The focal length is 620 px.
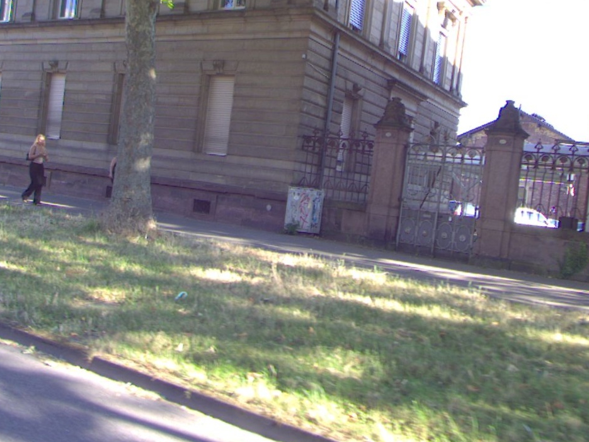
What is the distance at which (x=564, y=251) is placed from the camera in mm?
12413

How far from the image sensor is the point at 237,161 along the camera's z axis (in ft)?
54.0

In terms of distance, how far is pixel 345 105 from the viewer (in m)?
18.0

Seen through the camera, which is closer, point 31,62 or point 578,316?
point 578,316

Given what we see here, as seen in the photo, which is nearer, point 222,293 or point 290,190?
point 222,293

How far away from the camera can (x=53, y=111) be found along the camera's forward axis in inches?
819

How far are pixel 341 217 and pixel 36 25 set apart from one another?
41.9ft

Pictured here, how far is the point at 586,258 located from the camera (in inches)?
480

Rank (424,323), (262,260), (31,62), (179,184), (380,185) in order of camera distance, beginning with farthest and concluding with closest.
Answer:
(31,62) → (179,184) → (380,185) → (262,260) → (424,323)

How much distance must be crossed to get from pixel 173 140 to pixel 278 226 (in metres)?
4.33

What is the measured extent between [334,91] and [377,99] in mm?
2840

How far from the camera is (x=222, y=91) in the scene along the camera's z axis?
17.1 metres

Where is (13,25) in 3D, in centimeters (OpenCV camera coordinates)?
(-963, -645, 2112)

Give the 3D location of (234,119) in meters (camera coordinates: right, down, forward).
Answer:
(-1.59, -2.61, 16.48)

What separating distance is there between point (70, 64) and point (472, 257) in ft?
45.8

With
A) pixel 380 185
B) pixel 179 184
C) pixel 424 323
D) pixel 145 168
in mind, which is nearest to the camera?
pixel 424 323

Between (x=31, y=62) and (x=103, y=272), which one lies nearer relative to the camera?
(x=103, y=272)

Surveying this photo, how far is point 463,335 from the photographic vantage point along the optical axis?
6.35 m

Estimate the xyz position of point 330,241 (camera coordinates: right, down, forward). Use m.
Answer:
(0.87, 0.48, 14.95)

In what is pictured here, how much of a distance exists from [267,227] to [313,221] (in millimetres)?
1498

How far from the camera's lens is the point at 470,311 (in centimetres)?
764

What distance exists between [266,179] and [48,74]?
9.64m

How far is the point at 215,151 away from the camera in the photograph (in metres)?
17.2
